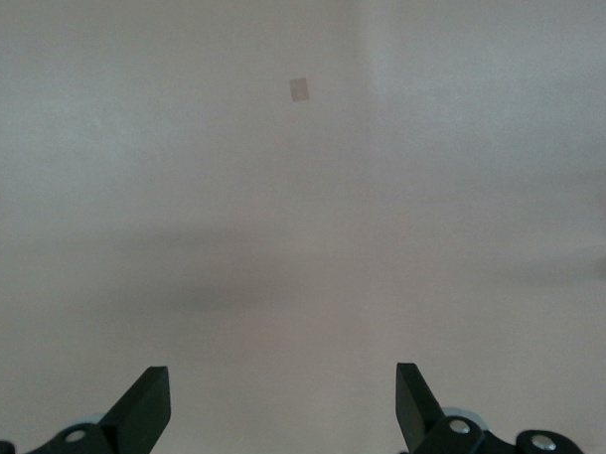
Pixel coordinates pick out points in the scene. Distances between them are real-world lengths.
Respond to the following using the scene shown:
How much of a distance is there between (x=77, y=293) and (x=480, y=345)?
24.57 inches

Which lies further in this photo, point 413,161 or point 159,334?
point 159,334

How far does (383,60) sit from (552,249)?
362 mm

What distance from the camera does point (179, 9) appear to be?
51.6cm

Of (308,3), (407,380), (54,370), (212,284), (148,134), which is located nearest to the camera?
(407,380)

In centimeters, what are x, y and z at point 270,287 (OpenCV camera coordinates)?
(-4.8, 9.1, 58.0)

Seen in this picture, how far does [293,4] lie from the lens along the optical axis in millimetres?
507

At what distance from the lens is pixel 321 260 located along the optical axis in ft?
1.863

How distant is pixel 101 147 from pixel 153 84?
0.388 feet

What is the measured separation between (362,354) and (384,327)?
56mm

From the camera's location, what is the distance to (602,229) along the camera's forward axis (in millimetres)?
536

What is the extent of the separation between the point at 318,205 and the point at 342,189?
0.041 metres

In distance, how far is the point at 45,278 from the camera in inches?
23.52

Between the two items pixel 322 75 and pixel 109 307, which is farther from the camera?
pixel 109 307

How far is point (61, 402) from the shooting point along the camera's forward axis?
0.635 metres

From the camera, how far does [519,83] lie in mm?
508

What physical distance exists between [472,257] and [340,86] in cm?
30.8

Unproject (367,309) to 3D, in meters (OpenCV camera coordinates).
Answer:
(0.096, 0.124, 0.577)

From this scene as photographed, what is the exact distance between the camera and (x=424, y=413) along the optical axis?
0.114 metres

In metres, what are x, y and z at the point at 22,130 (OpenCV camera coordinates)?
(-0.405, -0.139, 0.558)

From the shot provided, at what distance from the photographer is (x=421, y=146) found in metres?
0.530

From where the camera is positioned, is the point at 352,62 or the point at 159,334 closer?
the point at 352,62

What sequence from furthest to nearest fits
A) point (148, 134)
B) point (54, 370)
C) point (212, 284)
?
point (54, 370) → point (212, 284) → point (148, 134)
